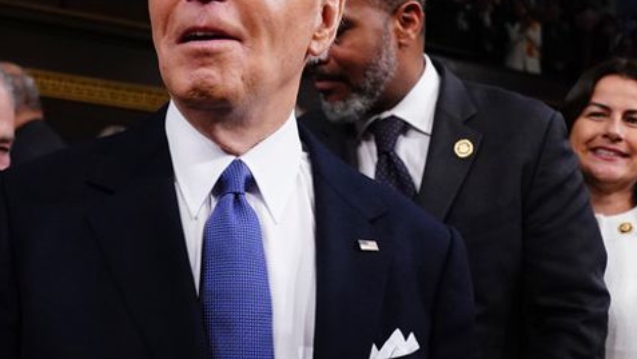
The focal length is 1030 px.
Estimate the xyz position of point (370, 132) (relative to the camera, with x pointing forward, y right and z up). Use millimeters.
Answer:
(2112, 105, 95)

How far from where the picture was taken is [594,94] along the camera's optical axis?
2.42 m

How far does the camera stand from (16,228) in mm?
1239

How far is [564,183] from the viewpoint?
197 centimetres

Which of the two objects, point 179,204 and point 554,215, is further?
point 554,215

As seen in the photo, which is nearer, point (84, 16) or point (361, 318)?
point (361, 318)

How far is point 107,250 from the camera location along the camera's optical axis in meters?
1.25

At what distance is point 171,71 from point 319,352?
408mm

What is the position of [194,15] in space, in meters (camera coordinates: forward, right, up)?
(1.32, -0.16, 0.21)

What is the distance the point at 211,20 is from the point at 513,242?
86cm

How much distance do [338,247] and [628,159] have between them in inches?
46.9

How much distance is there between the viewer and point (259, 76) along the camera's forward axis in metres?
1.34

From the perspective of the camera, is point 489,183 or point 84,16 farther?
point 84,16

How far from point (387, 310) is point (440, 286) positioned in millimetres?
118

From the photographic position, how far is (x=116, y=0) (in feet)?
28.9

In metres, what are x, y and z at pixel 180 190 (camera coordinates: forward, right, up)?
(1.35, -0.18, -0.01)

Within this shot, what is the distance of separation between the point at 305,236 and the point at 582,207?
30.5 inches

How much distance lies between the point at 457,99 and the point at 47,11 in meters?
6.81

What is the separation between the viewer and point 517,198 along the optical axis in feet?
6.41

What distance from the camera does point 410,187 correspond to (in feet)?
6.57

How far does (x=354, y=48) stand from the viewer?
205 cm

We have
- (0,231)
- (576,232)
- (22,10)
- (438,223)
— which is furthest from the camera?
(22,10)

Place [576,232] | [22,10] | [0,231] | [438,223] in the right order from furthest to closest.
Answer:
[22,10], [576,232], [438,223], [0,231]
